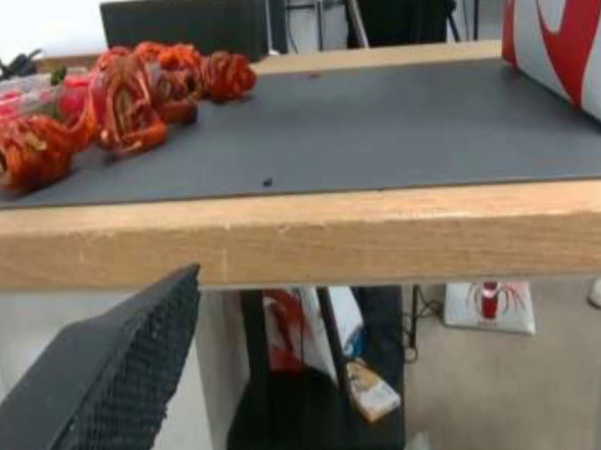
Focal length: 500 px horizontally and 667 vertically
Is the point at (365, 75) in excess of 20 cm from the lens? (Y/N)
Y
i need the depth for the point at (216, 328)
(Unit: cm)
approximately 119.7 cm
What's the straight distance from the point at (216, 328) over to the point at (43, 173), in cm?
approximately 94.1 cm
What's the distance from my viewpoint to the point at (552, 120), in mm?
approximately 284 mm
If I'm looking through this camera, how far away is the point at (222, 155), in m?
approximately 0.299 m
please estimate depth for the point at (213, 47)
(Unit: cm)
approximately 77.9 cm
